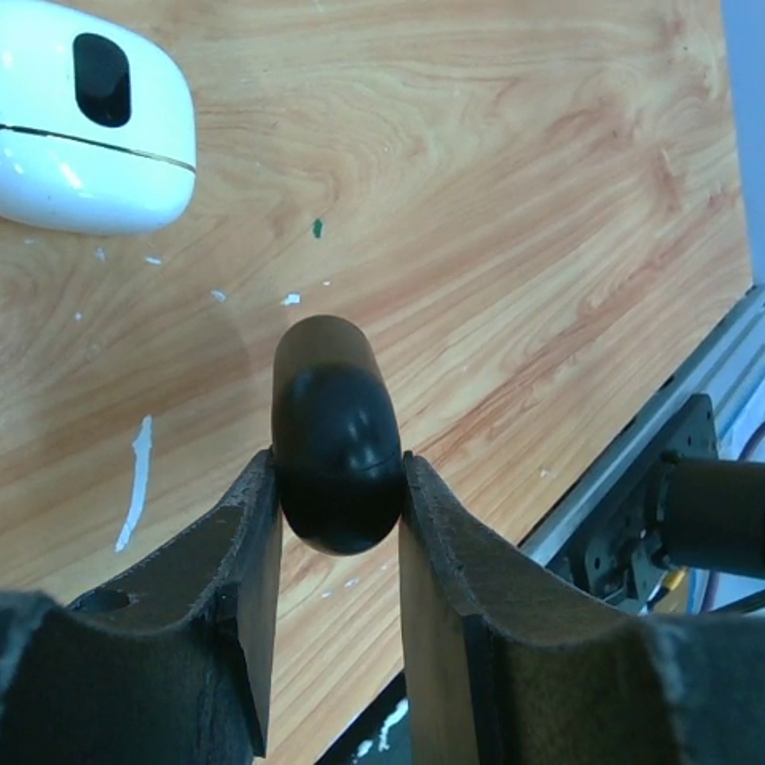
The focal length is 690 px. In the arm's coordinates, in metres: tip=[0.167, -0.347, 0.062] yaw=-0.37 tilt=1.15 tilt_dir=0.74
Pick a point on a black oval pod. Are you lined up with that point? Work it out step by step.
Black oval pod: at (332, 407)
Going straight down, the gripper lands at: (204, 461)
Error right in the image ~ -0.020 m (as if seen from straight overhead; perspective puts the point's pixel right of the landing spot)
Error up in the image ~ 0.013 m
Image right, in the arm's axes = (cos(yaw), sin(yaw)) = (cos(-0.37), sin(-0.37)) = (0.932, -0.362)
Image up, in the arm's axes = (-sin(yaw), cos(yaw)) = (0.362, 0.932)
Move = error right * image right + error up * image up = -0.020 * (0.932, -0.362) + 0.013 * (0.362, 0.932) = (-0.014, 0.019) m
New position = tip + move = (0.167, -0.347) + (-0.014, 0.019) = (0.153, -0.328) m
Length of the move = sqrt((-0.014)**2 + 0.019**2) = 0.024 m
Lined up (within 0.02 m)? 0.024 >= 0.02, so no
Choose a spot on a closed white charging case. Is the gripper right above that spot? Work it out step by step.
Closed white charging case: at (64, 117)
Going straight down, the gripper lands at: (204, 461)
Error right in the image ~ -0.053 m
Error up in the image ~ 0.070 m
Image right, in the arm's axes = (cos(yaw), sin(yaw)) = (cos(-0.37), sin(-0.37)) = (0.932, -0.362)
Image up, in the arm's axes = (-sin(yaw), cos(yaw)) = (0.362, 0.932)
Move = error right * image right + error up * image up = -0.053 * (0.932, -0.362) + 0.070 * (0.362, 0.932) = (-0.024, 0.084) m
New position = tip + move = (0.167, -0.347) + (-0.024, 0.084) = (0.143, -0.263) m
Length of the move = sqrt((-0.024)**2 + 0.084**2) = 0.087 m
Lined up (within 0.02 m)? 0.087 >= 0.02, so no
